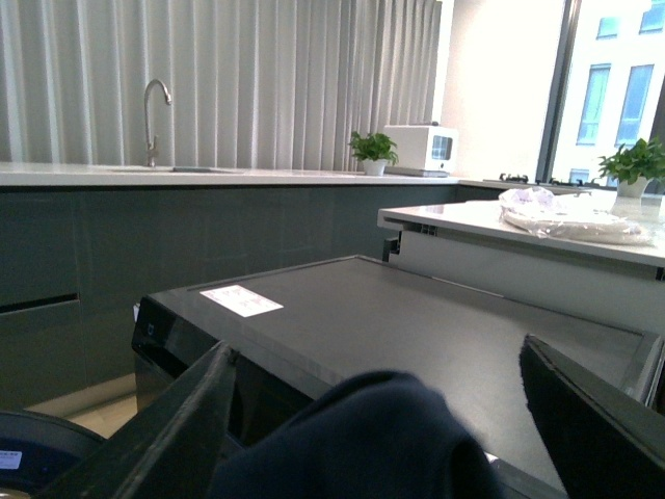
Query: Next: the spot at pixel (504, 195) or the spot at pixel (643, 261), which is closer to the camera?
Result: spot at pixel (643, 261)
Query: How much farther into the scene does the spot at pixel (58, 59) lie than the spot at pixel (567, 264) (inches)? Just the number.
Result: 43.5
Query: Could you figure out which of the spot at pixel (529, 344) and the spot at pixel (300, 349) is farther away?
Result: spot at pixel (300, 349)
Query: Give me the range from the camera to the spot at pixel (552, 424). [inches] Just the number.
Result: 3.5
